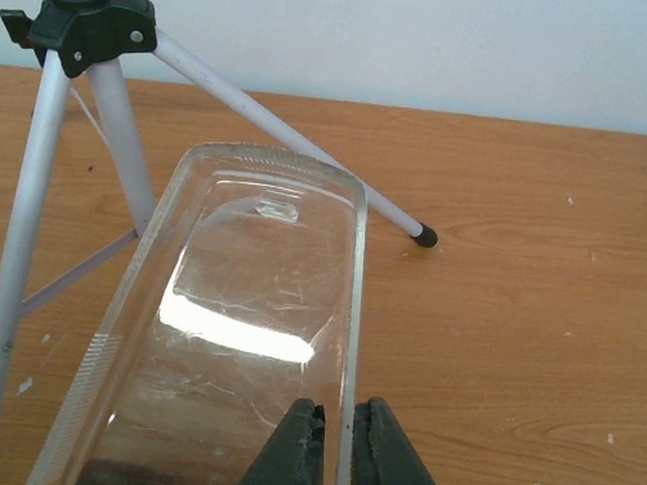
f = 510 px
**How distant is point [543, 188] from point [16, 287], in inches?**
The distance is about 19.5 inches.

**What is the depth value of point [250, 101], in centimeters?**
The depth is 31.4 centimeters.

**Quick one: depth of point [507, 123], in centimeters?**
About 61.0 centimeters.

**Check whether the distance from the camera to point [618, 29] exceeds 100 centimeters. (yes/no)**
no

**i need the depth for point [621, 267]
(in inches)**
Maybe 19.0 inches.

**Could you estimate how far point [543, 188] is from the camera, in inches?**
The depth is 21.4 inches.

